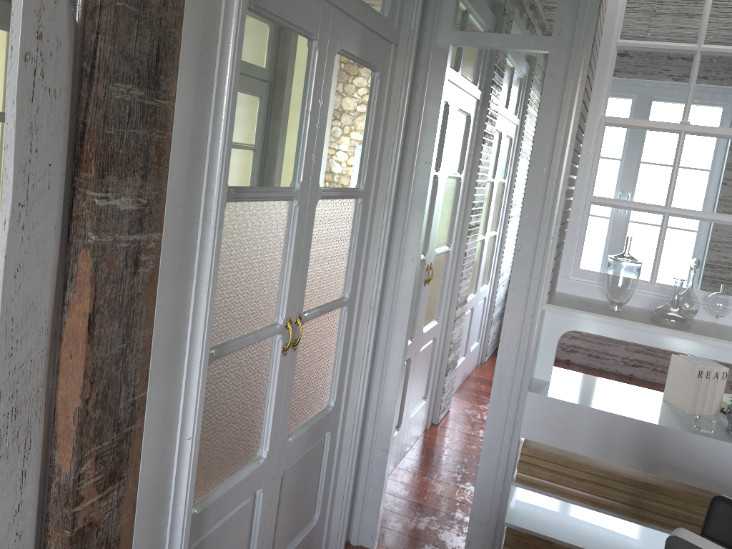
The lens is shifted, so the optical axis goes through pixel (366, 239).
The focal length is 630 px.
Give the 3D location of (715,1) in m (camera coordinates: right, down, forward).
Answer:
(1.34, -0.91, 2.43)

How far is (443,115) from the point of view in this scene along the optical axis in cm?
321

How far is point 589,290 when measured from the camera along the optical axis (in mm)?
2644

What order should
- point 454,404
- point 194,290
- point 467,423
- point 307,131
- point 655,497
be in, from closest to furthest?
point 194,290 < point 307,131 < point 655,497 < point 467,423 < point 454,404

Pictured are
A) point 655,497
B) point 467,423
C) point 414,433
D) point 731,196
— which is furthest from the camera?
point 467,423

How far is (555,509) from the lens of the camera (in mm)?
2665

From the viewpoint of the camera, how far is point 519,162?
545 centimetres

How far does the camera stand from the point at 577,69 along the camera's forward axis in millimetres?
2283

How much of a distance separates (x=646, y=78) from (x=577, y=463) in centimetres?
153

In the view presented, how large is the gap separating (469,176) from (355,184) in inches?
67.9

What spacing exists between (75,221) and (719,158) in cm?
234

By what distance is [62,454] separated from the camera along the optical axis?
1157 millimetres

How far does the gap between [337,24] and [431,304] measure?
82.8 inches

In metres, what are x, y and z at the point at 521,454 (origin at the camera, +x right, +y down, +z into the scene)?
(0.61, 0.84, 2.47)

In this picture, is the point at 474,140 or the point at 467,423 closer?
the point at 474,140

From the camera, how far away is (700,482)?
2.24 m

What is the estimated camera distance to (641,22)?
99.5 inches

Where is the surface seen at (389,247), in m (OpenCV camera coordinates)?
(0.10, 0.04, 2.60)

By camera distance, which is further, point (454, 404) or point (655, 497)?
point (454, 404)

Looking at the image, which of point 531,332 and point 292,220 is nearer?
point 292,220

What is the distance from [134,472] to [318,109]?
1.10 m

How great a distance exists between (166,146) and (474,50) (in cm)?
270

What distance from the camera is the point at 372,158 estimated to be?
2362mm
